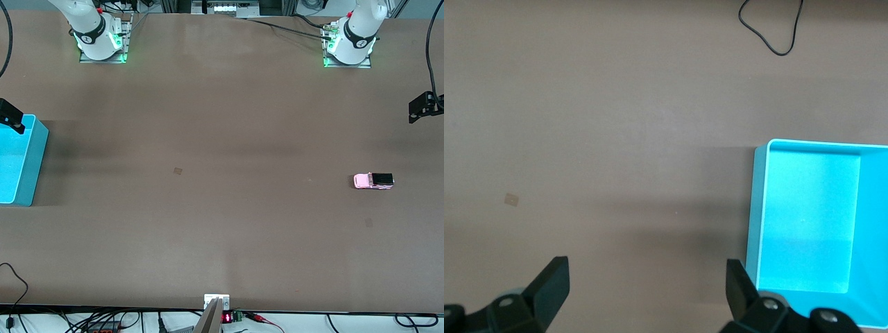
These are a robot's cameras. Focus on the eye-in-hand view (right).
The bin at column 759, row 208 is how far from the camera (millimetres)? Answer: approx. 478mm
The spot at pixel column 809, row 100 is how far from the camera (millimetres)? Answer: approx. 544mm
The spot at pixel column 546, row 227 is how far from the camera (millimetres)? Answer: approx. 567mm
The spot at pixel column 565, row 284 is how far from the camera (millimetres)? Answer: approx. 148mm
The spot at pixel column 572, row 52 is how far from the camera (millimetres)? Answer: approx. 549mm
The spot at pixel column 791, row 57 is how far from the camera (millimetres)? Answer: approx. 541mm
